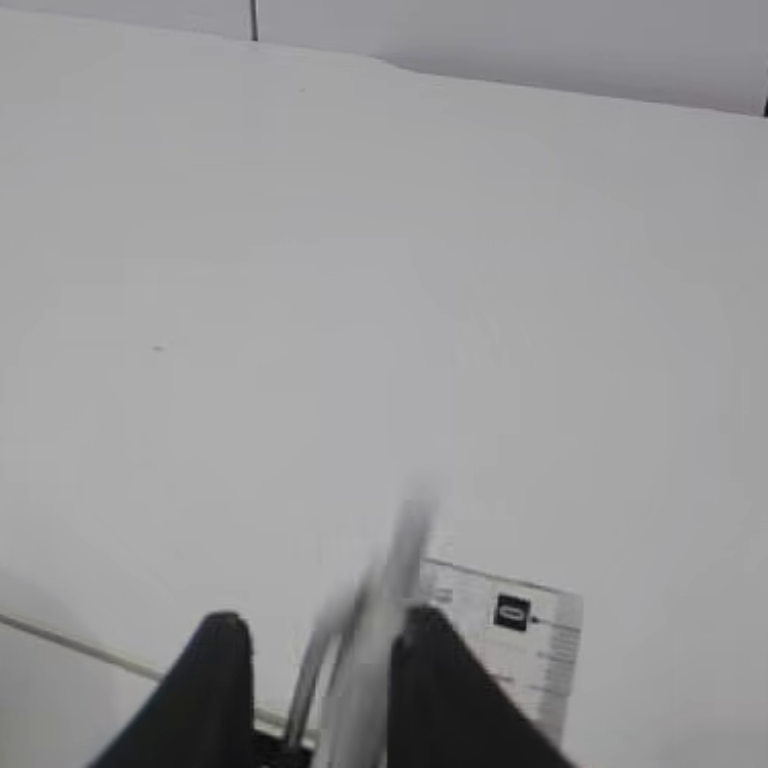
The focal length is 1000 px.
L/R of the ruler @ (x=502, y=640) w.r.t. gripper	Right.
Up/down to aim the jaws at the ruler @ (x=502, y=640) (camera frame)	Down.
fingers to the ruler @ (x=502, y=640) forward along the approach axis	0.03 meters.
